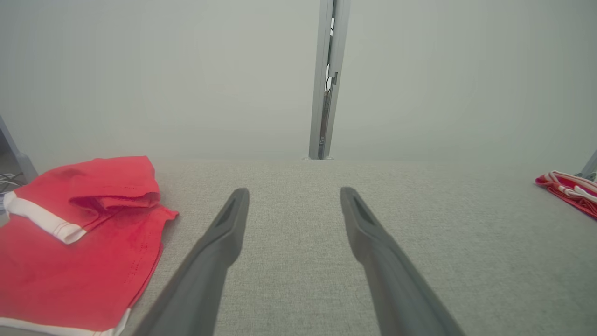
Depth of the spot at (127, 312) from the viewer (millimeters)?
179 millimeters
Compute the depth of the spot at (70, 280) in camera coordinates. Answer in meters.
0.190 meters
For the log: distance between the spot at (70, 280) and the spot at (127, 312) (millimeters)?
64 millimeters
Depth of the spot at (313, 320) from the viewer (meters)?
0.185 meters
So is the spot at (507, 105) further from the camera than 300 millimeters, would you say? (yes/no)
yes
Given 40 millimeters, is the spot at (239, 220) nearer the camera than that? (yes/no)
no
